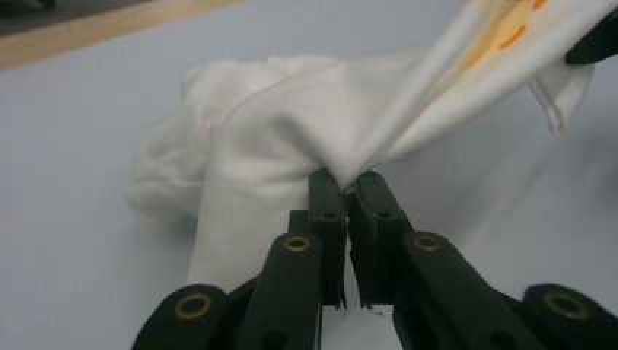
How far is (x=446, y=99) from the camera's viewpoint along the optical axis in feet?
0.337

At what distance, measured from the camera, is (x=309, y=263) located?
65 millimetres

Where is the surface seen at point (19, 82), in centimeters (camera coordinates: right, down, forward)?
(-24.7, -7.9, 26.8)

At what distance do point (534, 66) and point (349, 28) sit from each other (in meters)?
0.299

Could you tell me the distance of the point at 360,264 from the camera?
0.084 metres

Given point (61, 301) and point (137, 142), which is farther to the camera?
point (137, 142)

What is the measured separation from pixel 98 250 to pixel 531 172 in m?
0.313

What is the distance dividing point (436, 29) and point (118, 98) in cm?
35.1

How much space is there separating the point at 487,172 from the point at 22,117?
0.366 metres

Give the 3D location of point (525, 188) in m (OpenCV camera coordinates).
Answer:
(0.165, 0.010, 0.240)

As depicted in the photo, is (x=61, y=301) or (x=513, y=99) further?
(x=513, y=99)

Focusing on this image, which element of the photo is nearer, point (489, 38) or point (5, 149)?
point (489, 38)

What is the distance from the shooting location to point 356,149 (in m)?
0.098

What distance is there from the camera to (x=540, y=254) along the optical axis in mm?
208

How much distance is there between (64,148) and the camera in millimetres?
230

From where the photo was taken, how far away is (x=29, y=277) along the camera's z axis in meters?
0.174

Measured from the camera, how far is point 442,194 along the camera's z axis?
231mm

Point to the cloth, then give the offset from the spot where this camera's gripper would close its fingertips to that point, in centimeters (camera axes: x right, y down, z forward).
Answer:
(292, 146), offset (-1.5, -1.7, -1.0)
